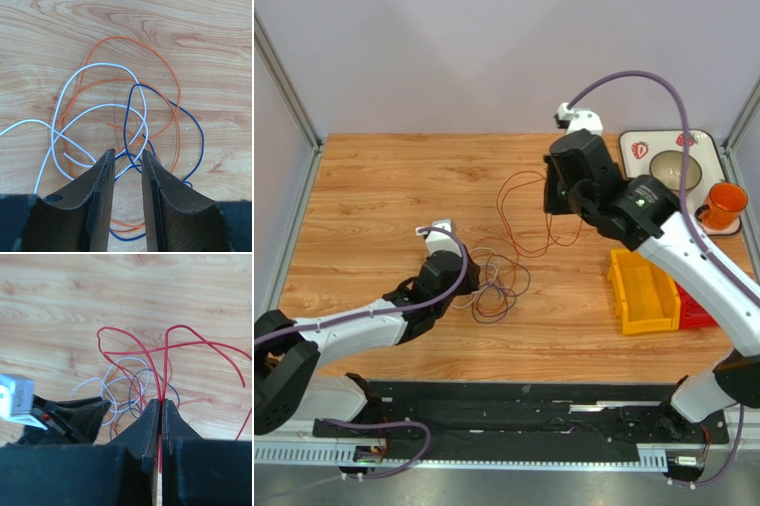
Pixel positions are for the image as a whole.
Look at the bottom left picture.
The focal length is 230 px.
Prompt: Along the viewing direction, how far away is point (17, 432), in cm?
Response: Roughly 55.8 cm.

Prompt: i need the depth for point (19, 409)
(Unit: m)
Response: Roughly 0.283 m.

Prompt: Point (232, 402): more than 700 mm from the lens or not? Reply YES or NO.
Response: NO.

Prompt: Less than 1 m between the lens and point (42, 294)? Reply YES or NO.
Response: YES.

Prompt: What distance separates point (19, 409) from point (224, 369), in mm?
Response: Roughly 347 mm.

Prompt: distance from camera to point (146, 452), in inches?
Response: Roughly 2.6 in.

